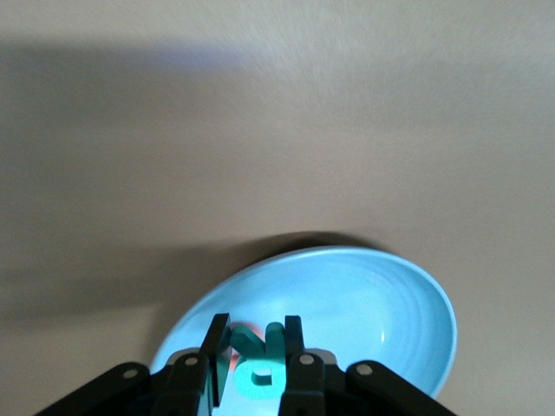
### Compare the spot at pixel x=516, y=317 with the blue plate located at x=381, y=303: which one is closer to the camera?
The blue plate located at x=381, y=303.

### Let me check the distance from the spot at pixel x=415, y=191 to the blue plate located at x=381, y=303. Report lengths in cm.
7.7 cm.

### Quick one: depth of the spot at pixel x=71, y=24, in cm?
13.2 cm.

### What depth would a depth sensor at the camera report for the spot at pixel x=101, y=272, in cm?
17.6 cm.

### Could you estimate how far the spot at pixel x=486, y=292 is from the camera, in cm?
24.1 cm.

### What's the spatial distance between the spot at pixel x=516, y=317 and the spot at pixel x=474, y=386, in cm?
7.3 cm.

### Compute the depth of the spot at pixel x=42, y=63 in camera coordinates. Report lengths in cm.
13.5 cm.

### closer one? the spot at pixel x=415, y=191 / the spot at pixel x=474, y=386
The spot at pixel x=415, y=191.

